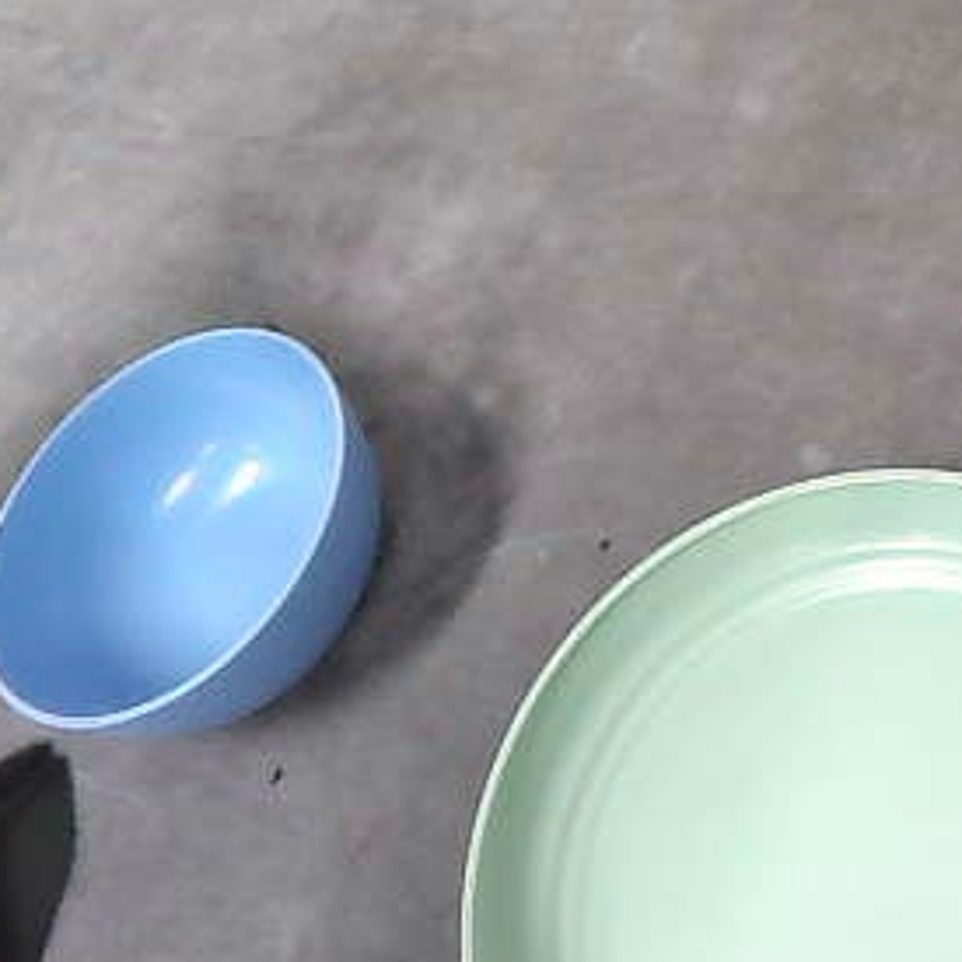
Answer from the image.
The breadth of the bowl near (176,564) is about 13.2 cm.
